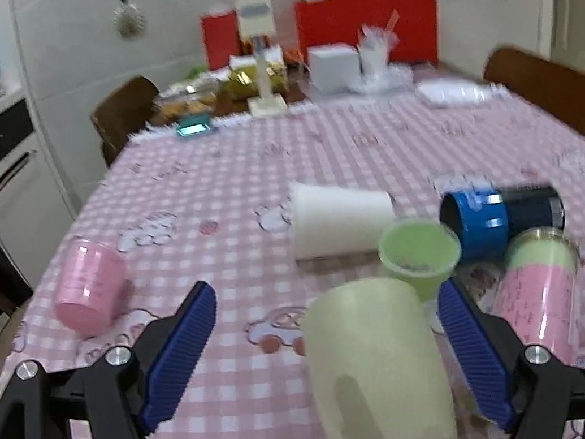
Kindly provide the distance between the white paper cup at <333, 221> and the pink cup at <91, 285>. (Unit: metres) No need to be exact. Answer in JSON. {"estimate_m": 0.22}
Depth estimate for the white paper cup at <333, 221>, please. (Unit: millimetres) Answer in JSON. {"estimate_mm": 285}
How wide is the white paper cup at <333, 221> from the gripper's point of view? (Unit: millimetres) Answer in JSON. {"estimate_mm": 57}
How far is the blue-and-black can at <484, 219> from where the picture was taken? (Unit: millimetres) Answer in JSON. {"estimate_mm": 260}
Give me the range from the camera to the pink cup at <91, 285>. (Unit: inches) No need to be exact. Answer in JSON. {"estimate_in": 9}
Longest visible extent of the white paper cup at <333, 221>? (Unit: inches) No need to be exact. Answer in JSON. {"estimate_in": 3}
